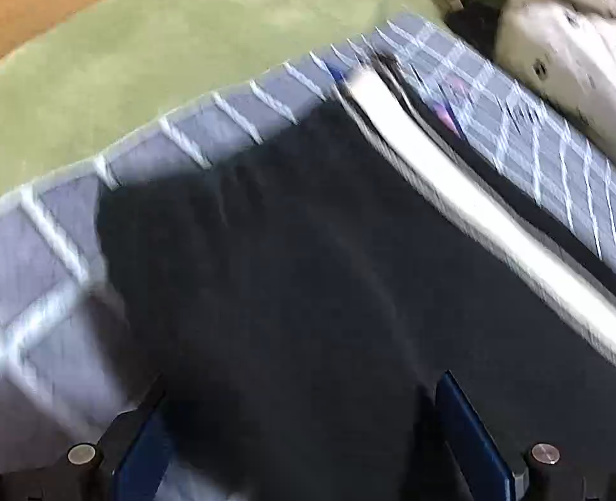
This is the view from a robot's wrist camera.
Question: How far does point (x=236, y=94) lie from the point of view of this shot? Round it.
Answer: about 20 centimetres

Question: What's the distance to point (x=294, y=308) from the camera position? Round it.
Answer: about 13 centimetres

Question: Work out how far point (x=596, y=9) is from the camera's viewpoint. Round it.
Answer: about 42 centimetres

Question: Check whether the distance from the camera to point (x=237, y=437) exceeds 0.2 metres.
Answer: no

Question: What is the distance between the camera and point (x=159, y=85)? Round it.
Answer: about 19 centimetres

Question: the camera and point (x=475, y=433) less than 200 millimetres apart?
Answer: yes

